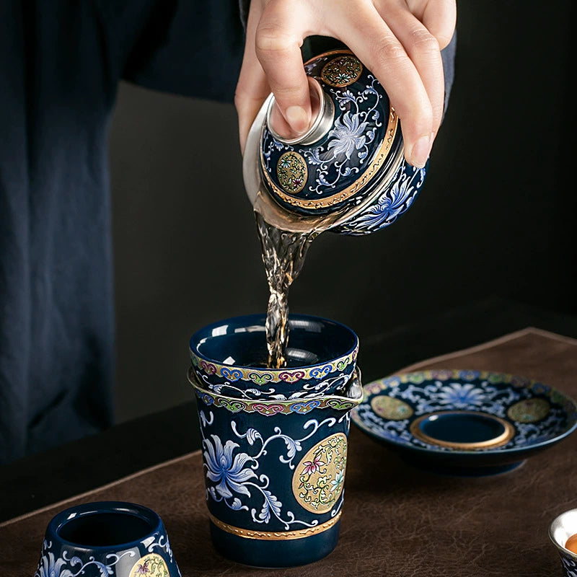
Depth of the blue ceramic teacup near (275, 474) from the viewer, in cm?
It's about 65.4 cm away.
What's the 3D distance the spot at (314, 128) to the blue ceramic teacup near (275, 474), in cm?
Somewhere around 17.4 cm.
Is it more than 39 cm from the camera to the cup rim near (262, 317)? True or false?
True.
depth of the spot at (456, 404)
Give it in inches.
33.1 in or so.
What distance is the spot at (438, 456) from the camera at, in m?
Its depth is about 0.726 m.
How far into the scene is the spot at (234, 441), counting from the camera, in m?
About 0.652 m from the camera.
